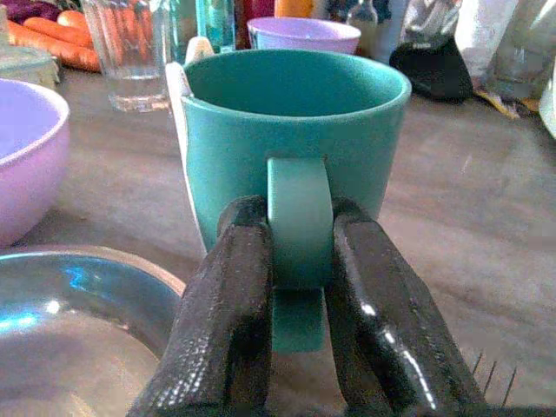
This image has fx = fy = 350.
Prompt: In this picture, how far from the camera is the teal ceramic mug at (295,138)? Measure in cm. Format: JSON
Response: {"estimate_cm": 8.6}

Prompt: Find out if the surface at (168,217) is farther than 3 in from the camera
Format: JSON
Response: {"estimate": true}

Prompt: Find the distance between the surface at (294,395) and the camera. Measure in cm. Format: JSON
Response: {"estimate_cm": 12.2}

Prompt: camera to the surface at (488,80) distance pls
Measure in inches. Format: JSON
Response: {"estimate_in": 16.8}

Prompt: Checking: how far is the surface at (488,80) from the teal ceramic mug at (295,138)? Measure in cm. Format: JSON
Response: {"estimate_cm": 44.4}

